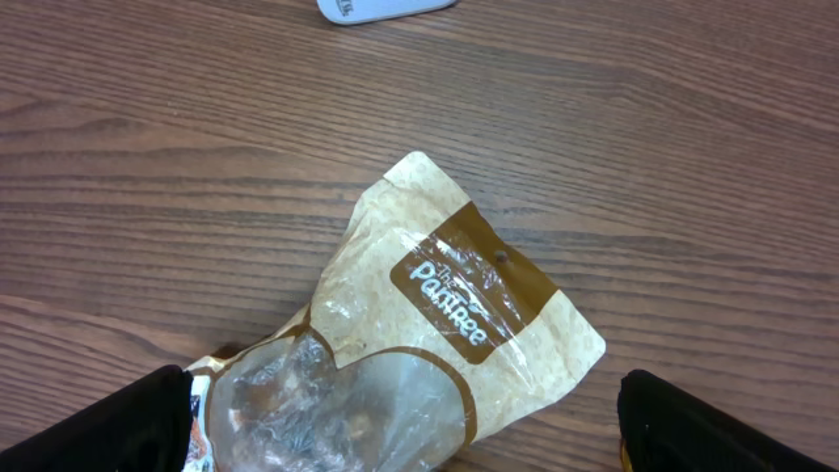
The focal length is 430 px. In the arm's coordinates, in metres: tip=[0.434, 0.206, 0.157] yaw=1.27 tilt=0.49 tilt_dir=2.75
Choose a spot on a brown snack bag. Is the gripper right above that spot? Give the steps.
Brown snack bag: pixel (438, 342)
Where the gripper would land: (405, 314)
Offset right in the image ≈ 0.017 m
Offset up in the image ≈ -0.016 m
Image right, in the arm's axes = (cos(yaw), sin(yaw)) = (cos(1.27), sin(1.27)) = (0.296, 0.955)
Image up, in the arm's axes = (-sin(yaw), cos(yaw)) = (-0.955, 0.296)
Move = offset right × image right + offset up × image up = 0.017 × (0.296, 0.955) + (-0.016) × (-0.955, 0.296) = (0.020, 0.011) m
Goal = tip + move = (0.434, 0.206) + (0.020, 0.011) = (0.454, 0.217) m
Distance to move = √(0.020² + 0.011²) = 0.023 m
Lined up (within 0.02 m)? 0.023 ≥ 0.02, so no
